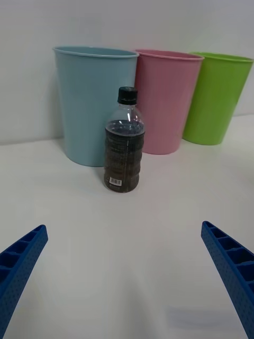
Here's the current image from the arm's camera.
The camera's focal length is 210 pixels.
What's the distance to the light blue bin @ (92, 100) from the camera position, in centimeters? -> 38.1 centimeters.
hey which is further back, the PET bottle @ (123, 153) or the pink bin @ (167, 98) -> The pink bin.
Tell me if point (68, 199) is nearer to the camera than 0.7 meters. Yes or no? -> Yes.
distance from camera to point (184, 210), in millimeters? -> 357 millimeters.
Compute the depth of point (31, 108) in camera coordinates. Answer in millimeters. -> 495 millimeters.
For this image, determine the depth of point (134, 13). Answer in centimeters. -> 47.6 centimeters.
